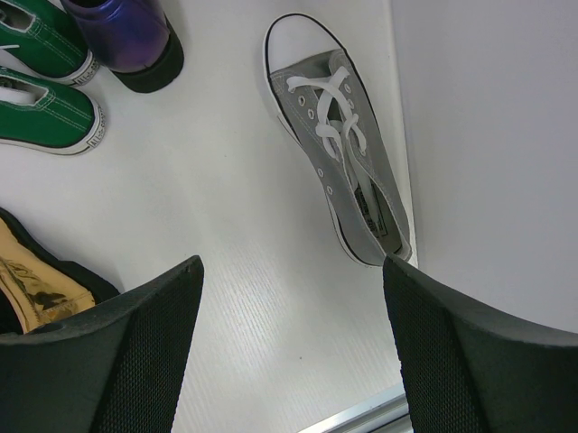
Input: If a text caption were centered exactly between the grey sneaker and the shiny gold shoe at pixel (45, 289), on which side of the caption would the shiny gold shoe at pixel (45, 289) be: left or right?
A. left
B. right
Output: A
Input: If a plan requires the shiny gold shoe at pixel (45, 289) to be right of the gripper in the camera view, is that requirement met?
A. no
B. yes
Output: A
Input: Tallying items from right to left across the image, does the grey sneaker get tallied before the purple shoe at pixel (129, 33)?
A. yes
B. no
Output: A
